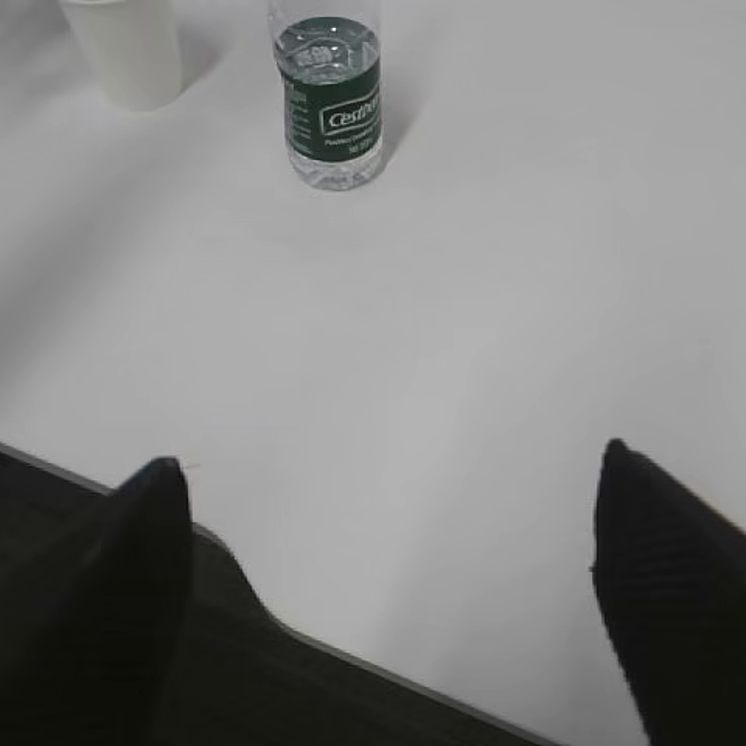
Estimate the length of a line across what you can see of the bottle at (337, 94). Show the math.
Real size ~ 5.2 cm
Edges: (285, 96), (380, 94)
Size in pixels = sqrt((380 - 285)**2 + (96 - 94)**2) = 95 px
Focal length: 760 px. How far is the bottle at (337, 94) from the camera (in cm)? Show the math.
Distance from the camera = focal length * real size / size in pixels = 760 * 5.2 / 95 = 41.6 cm
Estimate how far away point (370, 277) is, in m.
0.426
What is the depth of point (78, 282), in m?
0.426
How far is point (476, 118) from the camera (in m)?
0.503
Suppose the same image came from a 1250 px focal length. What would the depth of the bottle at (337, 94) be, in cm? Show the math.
Distance from the camera = focal length * real size / size in pixels = 1250 * 5.2 / 95 = 68.4 cm
